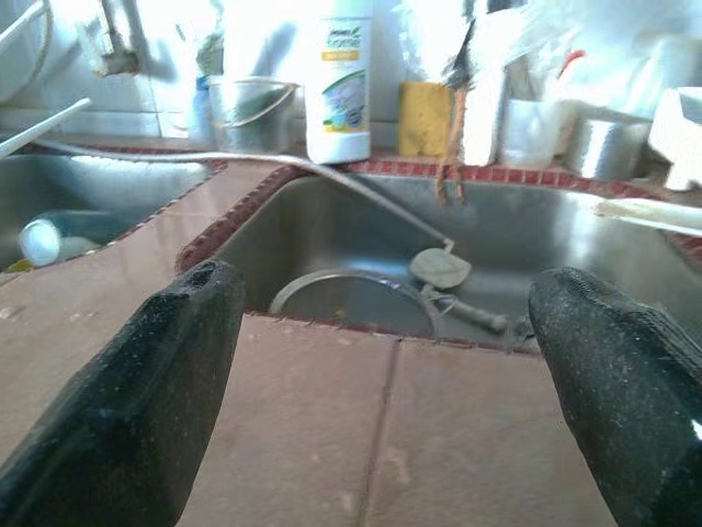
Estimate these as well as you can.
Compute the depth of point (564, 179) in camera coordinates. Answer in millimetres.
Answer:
~504 millimetres
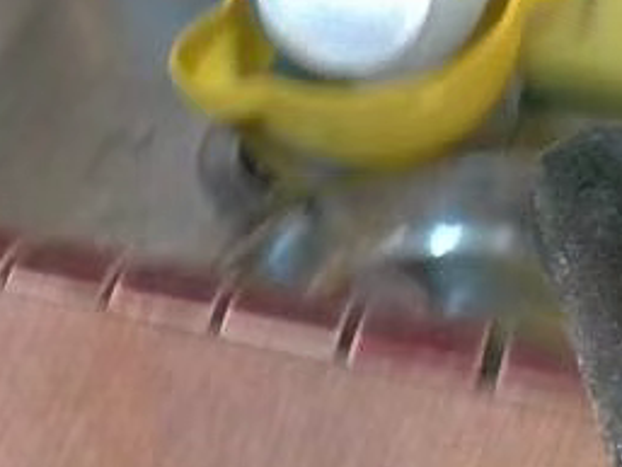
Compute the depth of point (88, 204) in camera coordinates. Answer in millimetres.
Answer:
~375 millimetres
